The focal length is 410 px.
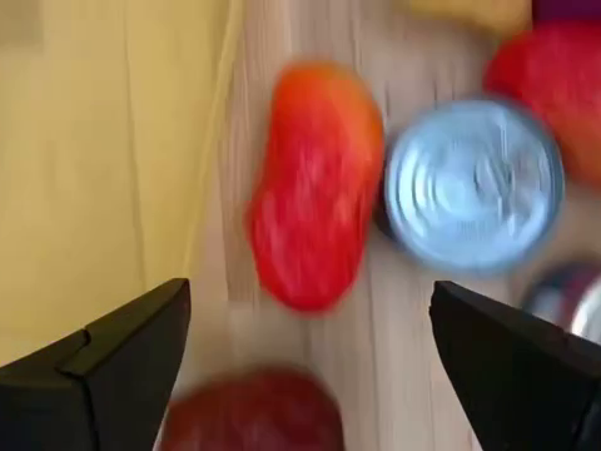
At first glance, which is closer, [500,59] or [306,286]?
[306,286]

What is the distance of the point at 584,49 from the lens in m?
0.19

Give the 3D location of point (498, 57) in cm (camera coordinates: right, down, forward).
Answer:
(9.5, -8.1, 20.1)

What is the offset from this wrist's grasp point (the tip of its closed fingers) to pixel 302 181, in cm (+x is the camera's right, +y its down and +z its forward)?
(-0.2, -3.7, 5.6)

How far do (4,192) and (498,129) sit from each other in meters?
0.25

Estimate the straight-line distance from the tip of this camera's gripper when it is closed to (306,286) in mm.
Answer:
60

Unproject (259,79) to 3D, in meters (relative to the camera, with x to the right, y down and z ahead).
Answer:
(-0.022, -0.078, 0.216)

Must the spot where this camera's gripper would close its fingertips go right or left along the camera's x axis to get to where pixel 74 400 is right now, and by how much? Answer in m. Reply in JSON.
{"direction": "left", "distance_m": 0.034}

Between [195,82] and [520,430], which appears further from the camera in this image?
[195,82]

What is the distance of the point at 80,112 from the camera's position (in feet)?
0.68

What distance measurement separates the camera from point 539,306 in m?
0.21

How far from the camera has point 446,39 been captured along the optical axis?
0.738 ft

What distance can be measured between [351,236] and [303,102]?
6.0 cm

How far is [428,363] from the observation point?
9.05 inches

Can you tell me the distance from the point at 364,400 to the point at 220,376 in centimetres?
8.1

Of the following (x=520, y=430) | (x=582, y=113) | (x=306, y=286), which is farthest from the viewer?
(x=582, y=113)

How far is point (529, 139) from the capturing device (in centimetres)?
19.9

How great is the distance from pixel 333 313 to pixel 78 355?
6.80 inches

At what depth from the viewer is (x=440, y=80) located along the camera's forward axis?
226 mm

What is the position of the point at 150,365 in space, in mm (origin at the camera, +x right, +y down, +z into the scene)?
(-30, 28, 78)

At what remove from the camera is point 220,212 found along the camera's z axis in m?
0.22

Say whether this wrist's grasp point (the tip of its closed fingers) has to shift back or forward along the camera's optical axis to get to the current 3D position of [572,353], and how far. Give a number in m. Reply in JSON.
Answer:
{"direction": "back", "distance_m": 0.041}

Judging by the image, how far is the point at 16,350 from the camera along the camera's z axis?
204mm

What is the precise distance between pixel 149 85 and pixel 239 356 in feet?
0.50

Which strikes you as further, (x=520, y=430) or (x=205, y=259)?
(x=205, y=259)

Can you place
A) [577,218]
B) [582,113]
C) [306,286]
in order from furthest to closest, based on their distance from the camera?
[577,218]
[582,113]
[306,286]

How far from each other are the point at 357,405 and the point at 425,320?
6.0 cm
